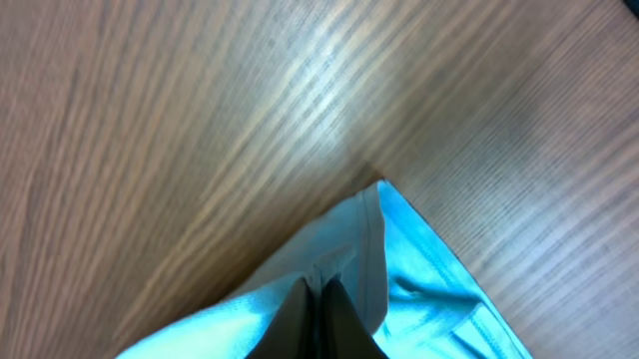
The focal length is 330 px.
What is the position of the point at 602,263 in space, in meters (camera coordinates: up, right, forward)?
(-0.051, 0.169, 0.190)

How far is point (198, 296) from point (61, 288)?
0.132 meters

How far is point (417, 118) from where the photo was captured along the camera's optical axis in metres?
0.185

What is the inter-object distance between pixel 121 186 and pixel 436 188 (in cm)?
22.0

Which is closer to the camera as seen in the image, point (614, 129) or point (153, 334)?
point (614, 129)

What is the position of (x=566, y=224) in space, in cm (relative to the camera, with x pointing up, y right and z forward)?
(-2.7, 14.6, 18.7)

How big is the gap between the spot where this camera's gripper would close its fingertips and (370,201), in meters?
0.113

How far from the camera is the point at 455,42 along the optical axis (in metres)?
0.170

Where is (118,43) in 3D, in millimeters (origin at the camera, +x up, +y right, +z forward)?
(86, -127, 205)

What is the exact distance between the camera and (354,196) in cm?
20.5

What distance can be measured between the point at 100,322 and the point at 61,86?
0.202 m

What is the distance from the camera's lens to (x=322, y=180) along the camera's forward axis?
0.678 feet

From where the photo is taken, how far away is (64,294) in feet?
0.921

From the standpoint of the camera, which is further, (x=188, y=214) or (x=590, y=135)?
(x=188, y=214)

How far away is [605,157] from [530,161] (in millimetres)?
37

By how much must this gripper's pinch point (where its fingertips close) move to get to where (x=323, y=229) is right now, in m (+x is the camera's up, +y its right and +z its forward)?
(0.002, 0.005, 0.114)

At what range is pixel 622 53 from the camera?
158mm

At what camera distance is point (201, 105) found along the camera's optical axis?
207 millimetres

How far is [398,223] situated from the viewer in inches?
7.94

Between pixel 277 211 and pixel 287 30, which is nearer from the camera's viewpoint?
pixel 287 30

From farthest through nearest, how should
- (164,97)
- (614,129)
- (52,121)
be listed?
(52,121), (164,97), (614,129)

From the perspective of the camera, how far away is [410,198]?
0.655 ft

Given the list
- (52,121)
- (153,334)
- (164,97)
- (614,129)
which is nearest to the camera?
(614,129)

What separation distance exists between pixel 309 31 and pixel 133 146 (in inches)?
5.68

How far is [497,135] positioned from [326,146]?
0.097m

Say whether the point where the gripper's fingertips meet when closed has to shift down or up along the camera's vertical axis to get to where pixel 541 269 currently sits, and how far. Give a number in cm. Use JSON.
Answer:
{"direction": "down", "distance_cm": 2.2}

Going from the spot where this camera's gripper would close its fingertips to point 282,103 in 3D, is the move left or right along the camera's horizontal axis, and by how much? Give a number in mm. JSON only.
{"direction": "left", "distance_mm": 21}
